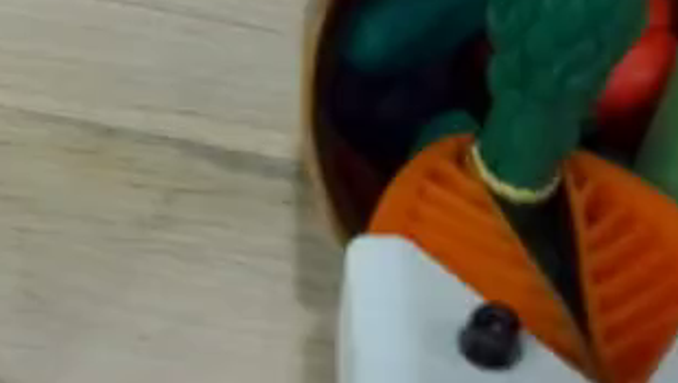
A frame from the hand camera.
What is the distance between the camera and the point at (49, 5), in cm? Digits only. 28
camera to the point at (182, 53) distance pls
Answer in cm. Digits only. 28
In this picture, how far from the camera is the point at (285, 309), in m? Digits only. 0.30
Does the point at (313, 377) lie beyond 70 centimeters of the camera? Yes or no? no
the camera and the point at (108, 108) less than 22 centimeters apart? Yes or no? no
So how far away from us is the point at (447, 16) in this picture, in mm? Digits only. 232
